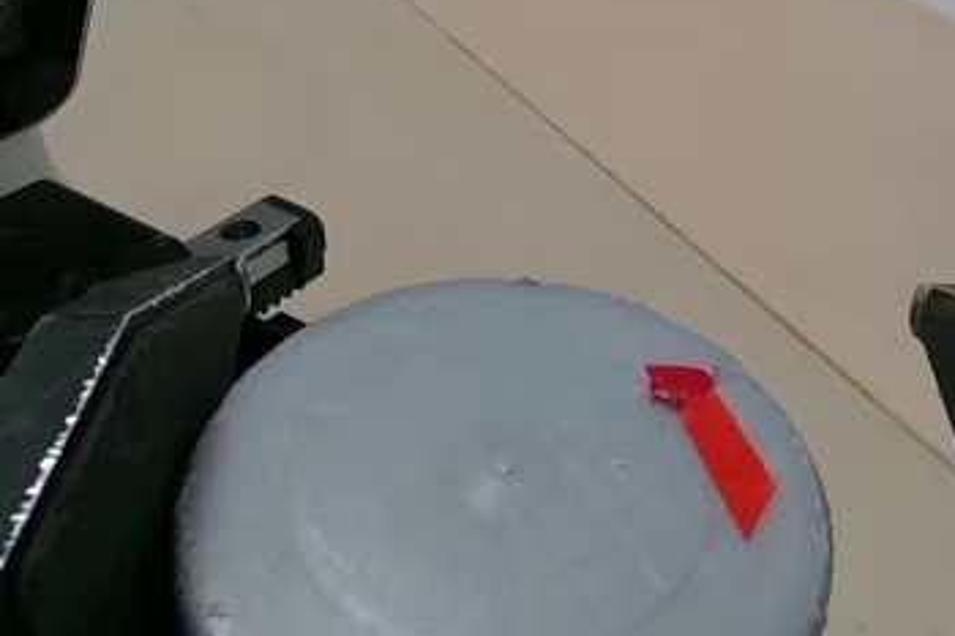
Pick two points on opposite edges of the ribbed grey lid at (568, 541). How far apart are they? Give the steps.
Actual span ~ 4.5 cm
Endpoints: (193, 470), (828, 591)
Span in pixels = sqrt((828 - 193)**2 + (591 - 470)**2) = 646 px
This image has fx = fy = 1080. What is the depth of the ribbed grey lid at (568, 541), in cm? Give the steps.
Distance from the camera = focal length * actual span / span in pixels = 1080 * 4.5 / 646 = 7.5 cm
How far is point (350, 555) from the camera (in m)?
0.071
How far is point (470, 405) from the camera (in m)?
0.082
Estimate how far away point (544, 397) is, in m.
0.083
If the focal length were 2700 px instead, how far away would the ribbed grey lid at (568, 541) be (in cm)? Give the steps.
Distance from the camera = focal length * actual span / span in pixels = 2700 * 4.5 / 646 = 18.8 cm
